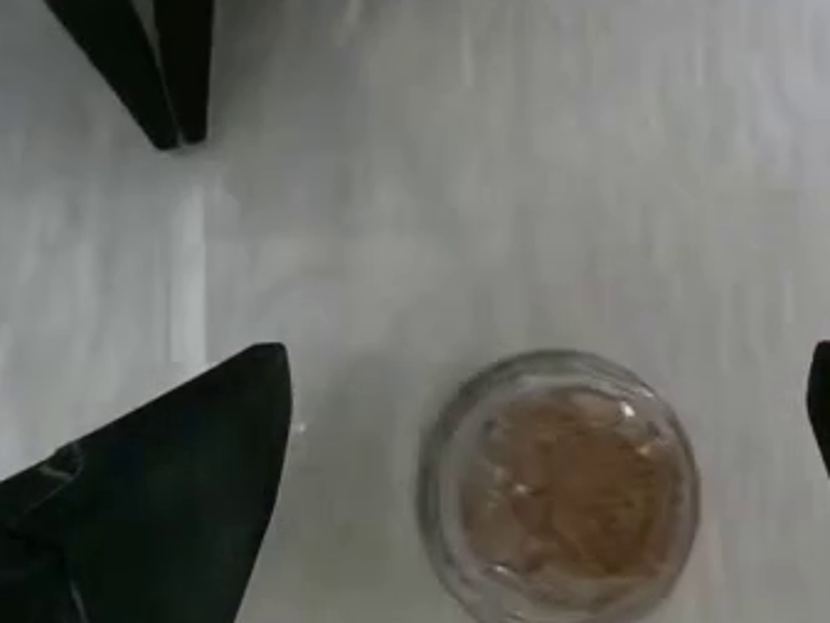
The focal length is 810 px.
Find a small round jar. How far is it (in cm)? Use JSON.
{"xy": [557, 493], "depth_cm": 16.0}
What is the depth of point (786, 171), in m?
0.181
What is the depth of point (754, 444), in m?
0.167
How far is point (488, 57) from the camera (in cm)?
18.1
